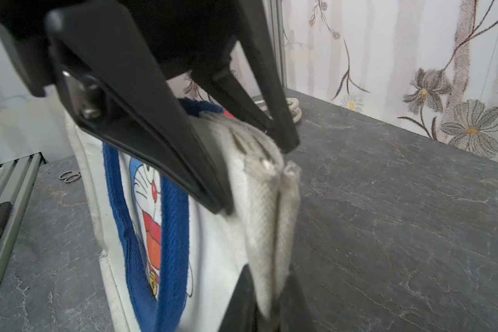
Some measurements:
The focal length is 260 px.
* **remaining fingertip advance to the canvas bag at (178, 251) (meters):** 0.027
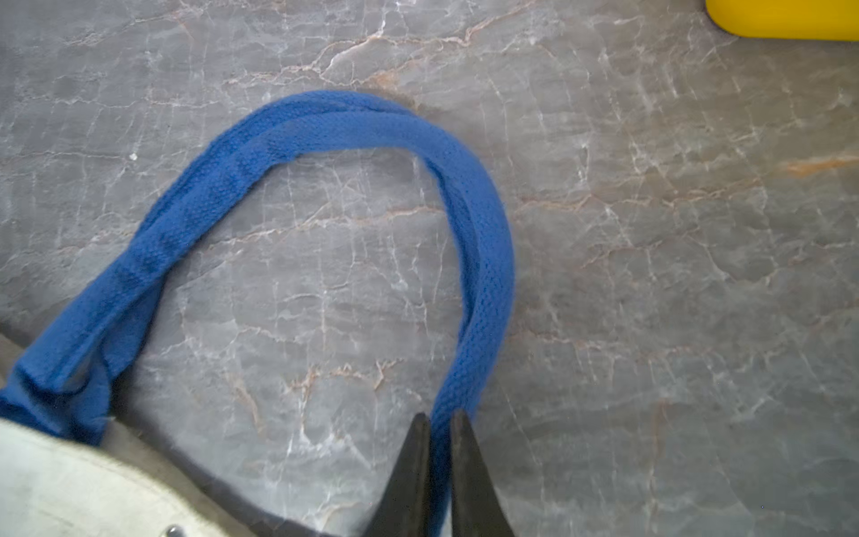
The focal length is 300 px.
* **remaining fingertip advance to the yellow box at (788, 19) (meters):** 0.102
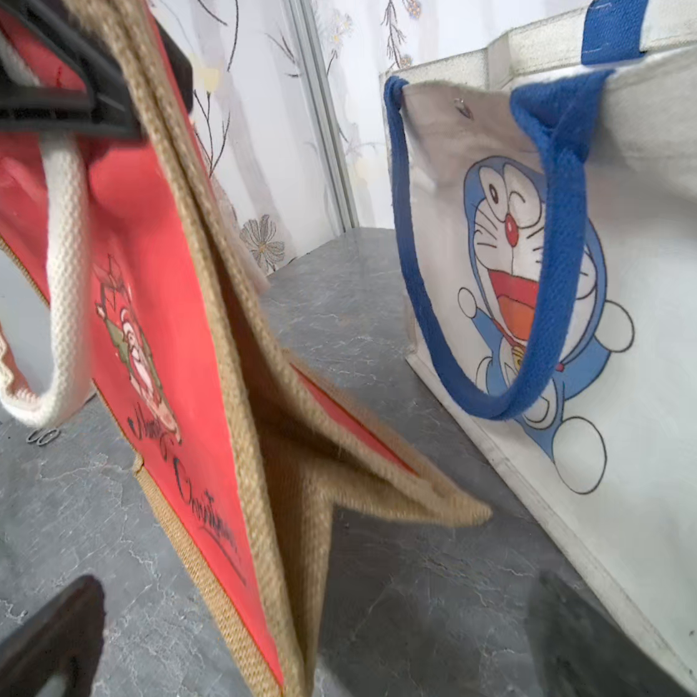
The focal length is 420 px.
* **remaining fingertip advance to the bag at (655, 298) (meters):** 0.092
